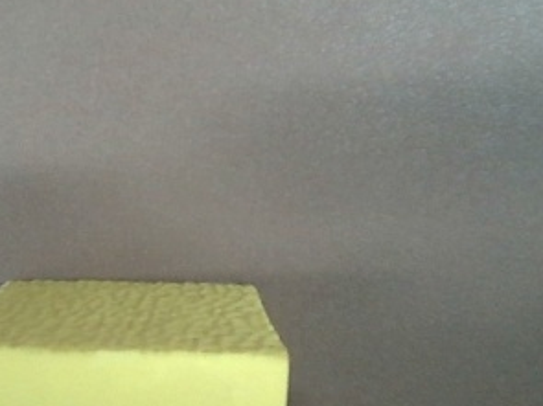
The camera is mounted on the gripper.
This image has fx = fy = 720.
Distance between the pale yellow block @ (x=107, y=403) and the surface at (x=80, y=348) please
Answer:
1.0 cm
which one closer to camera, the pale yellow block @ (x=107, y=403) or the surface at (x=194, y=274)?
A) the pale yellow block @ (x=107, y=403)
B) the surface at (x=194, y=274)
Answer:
A
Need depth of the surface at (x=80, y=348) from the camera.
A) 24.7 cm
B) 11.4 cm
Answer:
B
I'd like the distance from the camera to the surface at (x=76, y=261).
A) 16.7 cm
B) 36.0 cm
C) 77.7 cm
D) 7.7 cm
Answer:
A
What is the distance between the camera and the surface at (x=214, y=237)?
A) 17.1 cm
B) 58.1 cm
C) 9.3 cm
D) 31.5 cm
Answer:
A
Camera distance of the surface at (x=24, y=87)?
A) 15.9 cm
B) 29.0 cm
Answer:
A
